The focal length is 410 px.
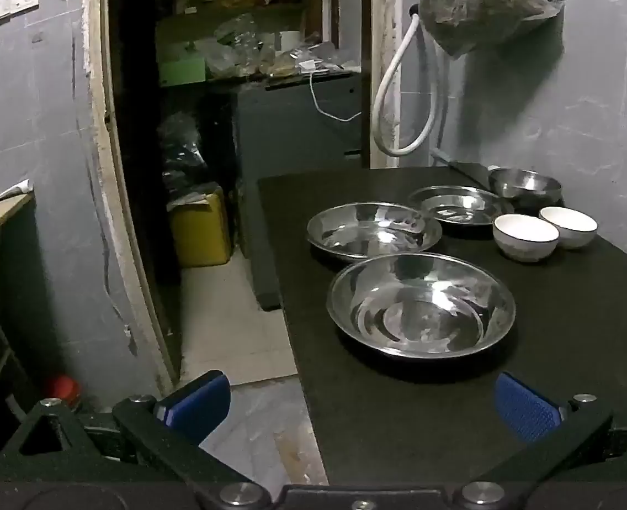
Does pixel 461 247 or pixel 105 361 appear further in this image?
pixel 105 361

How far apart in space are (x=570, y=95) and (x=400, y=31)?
0.525m

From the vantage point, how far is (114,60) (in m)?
0.899

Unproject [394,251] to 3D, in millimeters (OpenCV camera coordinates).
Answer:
(97, -5, 487)

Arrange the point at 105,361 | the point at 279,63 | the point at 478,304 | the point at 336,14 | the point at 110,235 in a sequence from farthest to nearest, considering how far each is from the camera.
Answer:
1. the point at 336,14
2. the point at 279,63
3. the point at 105,361
4. the point at 110,235
5. the point at 478,304

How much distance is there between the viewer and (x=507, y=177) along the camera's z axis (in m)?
0.634

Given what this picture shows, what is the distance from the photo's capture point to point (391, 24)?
0.921 meters

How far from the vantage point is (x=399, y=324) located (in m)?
0.345

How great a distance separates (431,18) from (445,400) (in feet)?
2.171

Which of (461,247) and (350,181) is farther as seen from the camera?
(350,181)

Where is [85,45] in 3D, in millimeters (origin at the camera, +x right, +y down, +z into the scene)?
(-562, -503, 788)

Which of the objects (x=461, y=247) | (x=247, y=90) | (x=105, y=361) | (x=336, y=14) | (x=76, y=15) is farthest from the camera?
(x=336, y=14)

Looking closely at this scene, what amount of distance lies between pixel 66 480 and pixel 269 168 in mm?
1401

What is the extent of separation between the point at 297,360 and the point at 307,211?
0.331 metres

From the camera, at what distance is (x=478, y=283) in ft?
1.218

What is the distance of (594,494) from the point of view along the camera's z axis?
0.149ft

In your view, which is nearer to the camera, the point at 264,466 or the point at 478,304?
the point at 478,304

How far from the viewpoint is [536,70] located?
0.609 m

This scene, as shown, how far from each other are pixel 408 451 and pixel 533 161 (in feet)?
2.055

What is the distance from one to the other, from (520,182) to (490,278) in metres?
0.350

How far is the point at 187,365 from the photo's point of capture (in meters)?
1.404

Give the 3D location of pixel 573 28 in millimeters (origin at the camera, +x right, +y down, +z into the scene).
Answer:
(403, -375, 491)

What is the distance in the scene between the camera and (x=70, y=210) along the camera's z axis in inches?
36.98
